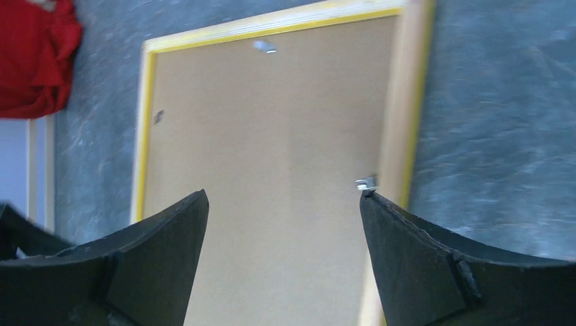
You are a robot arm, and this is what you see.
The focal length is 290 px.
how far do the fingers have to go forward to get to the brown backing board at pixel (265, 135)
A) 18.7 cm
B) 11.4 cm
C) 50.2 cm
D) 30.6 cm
B) 11.4 cm
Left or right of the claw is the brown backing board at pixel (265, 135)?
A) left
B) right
A) left
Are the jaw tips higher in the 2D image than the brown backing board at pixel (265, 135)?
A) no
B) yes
A) no
